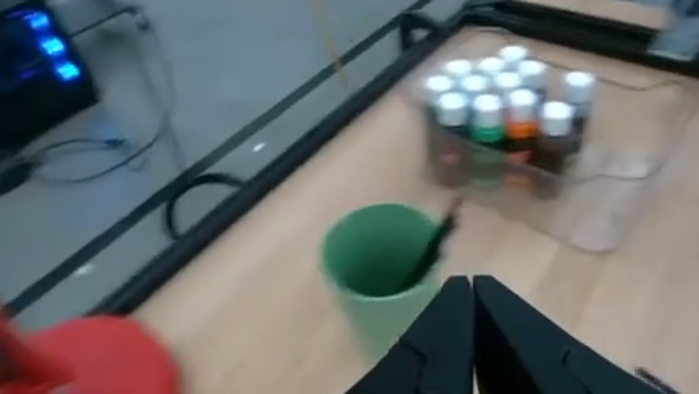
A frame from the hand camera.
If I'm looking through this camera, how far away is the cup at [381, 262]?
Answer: It's roughly 0.398 m from the lens.
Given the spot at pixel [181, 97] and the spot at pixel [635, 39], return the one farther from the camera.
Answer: the spot at pixel [181, 97]
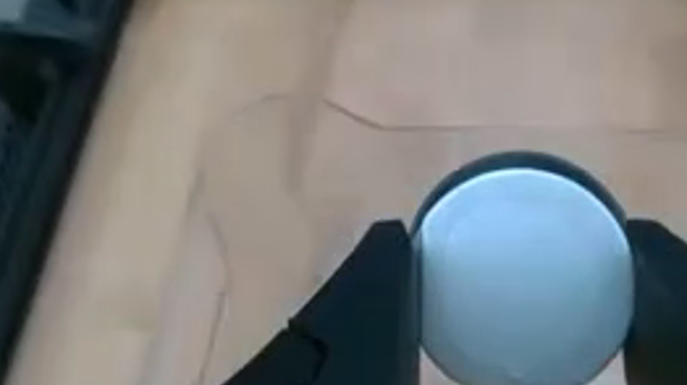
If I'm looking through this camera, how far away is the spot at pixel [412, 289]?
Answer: It's roughly 0.086 m from the lens.
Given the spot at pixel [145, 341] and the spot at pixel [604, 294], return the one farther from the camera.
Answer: the spot at pixel [145, 341]
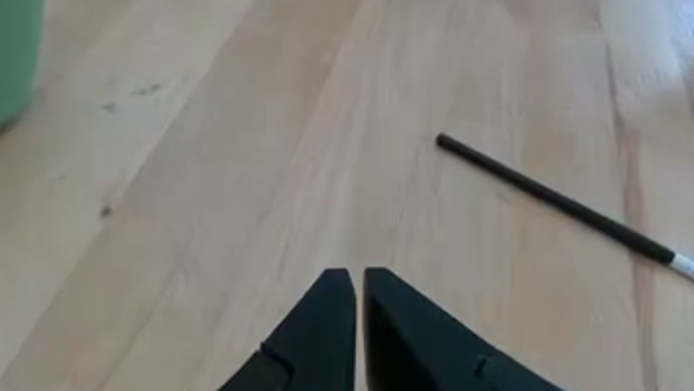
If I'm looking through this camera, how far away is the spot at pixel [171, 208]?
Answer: It's roughly 0.213 m from the lens.
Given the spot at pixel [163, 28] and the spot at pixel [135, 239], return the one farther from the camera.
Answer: the spot at pixel [163, 28]
